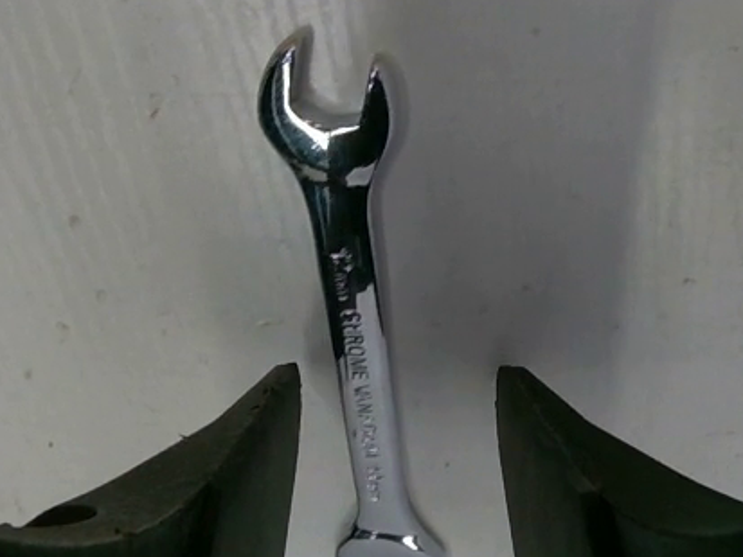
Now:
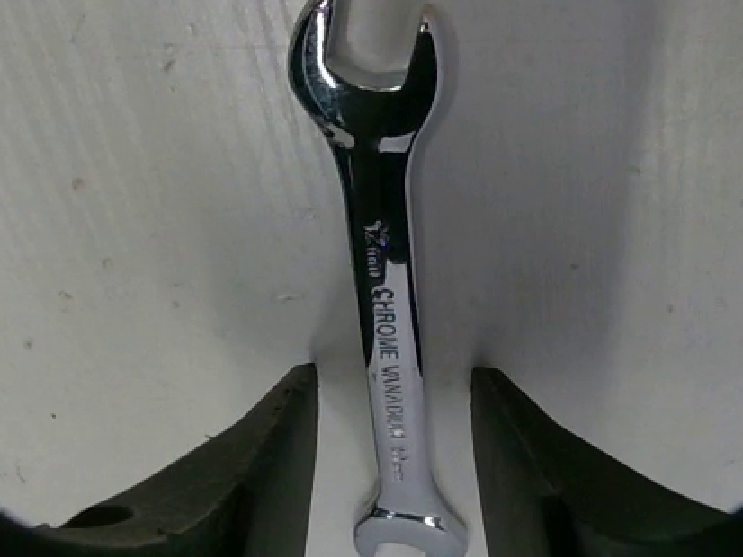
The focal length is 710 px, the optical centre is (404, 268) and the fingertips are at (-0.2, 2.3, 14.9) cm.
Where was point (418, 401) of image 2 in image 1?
[390, 420]
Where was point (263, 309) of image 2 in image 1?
[244, 335]
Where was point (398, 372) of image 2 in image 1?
[369, 392]
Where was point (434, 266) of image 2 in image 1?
[399, 290]
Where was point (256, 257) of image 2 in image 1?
[236, 285]
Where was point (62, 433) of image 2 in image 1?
[58, 462]
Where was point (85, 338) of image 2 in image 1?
[80, 367]
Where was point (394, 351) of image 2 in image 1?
[364, 371]
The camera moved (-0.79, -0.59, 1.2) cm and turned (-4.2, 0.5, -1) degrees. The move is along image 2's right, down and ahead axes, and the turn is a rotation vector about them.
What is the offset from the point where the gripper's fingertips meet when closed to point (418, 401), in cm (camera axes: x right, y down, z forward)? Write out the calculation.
Same point in image 1: (390, 420)
Lens distortion: small
Corrected for the turn = (390, 420) rotated by (4.2, -0.5, 1) degrees = (382, 366)
Shift in x = 382 - 418 = -36 px
Pixels from centre = 382 - 404 = -22 px
Depth = (focal length · move right - pixels from centre · move ahead) / shift = (710 · (-0.79) - (-22) · 1.2) / (-36) = (-560.9 - (-26.4)) / (-36) = -534.5 / (-36) = 14.8 cm
Right of the camera = (x - centre x) · depth / focal length = (418 - 404) · 14.8 / 710 = 0.3 cm
Down from the camera = (y - centre y) · depth / focal length = (401 - 268) · 14.8 / 710 = 2.8 cm
Offset = (right, down, depth) - fingertips = (0.3, 2.8, 14.8) - (-0.2, 2.3, 14.9) = (0.5, 0.5, -0.1) cm
Would the fingertips close on that exact spot? yes
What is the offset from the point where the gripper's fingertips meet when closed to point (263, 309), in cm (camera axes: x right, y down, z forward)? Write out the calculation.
Same point in image 1: (244, 335)
Lens distortion: small
Corrected for the turn = (244, 335) rotated by (4.2, -0.5, 1) degrees = (237, 280)
Shift in y = 280 - 309 = -29 px
Pixels from centre = 280 - 268 = 12 px
Depth = (focal length · move down - pixels from centre · move ahead) / shift = (710 · (-0.59) - 12 · 1.2) / (-29) = (-418.9 - 14.4) / (-29) = -433.3 / (-29) = 14.9 cm
Right of the camera = (x - centre x) · depth / focal length = (263 - 404) · 14.9 / 710 = -3.0 cm
Down from the camera = (y - centre y) · depth / focal length = (309 - 268) · 14.9 / 710 = 0.9 cm
Offset = (right, down, depth) - fingertips = (-3.0, 0.9, 14.9) - (-0.2, 2.3, 14.9) = (-2.8, -1.4, 0.0) cm
Would the fingertips close on that exact spot? maybe
